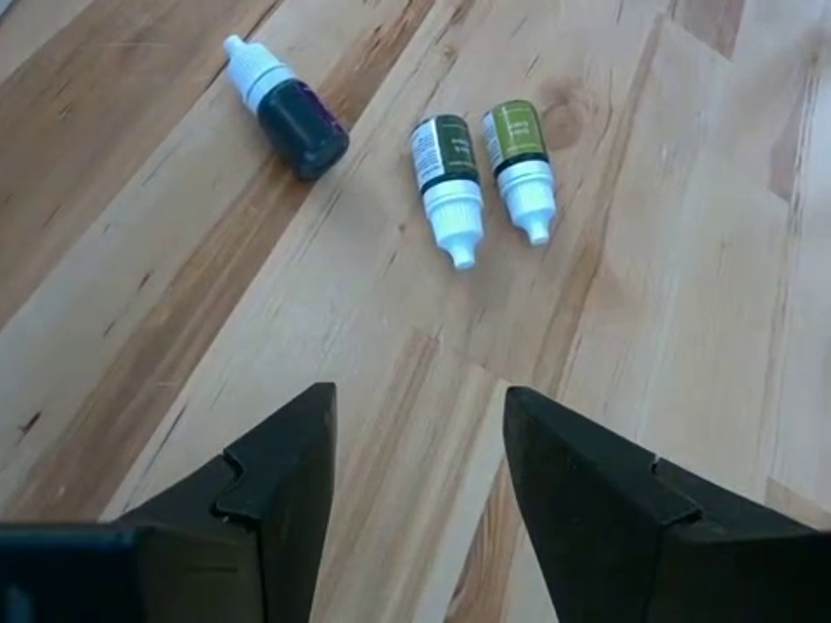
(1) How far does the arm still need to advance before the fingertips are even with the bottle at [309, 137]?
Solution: 7.8 cm
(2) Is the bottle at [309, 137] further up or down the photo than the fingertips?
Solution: Up
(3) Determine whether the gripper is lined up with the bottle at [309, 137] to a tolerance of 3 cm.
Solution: No
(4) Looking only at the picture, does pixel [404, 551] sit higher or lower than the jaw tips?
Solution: Lower
